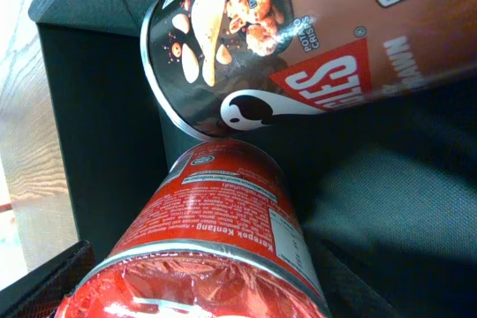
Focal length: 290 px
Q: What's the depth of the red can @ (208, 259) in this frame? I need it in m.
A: 0.066 m.
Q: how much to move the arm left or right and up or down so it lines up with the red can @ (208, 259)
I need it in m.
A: 0.002 m to the right and 0.022 m up.
